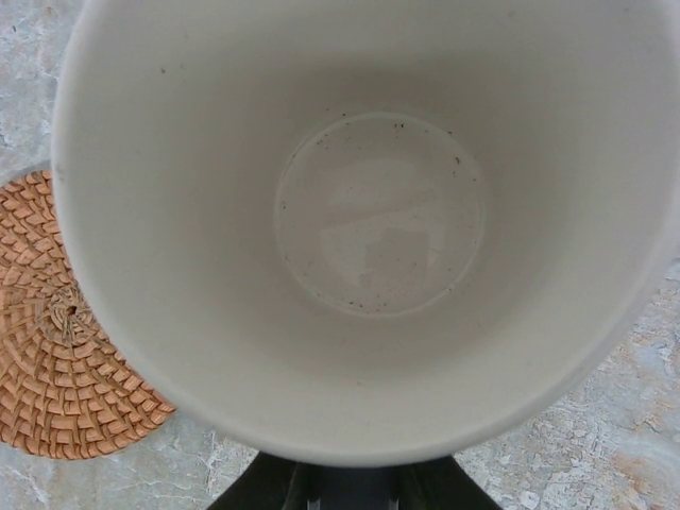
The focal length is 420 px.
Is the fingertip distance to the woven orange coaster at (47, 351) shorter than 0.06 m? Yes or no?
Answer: No
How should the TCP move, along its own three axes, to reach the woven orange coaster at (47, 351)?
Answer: Left 0.112 m, down 0.025 m, forward 0.049 m
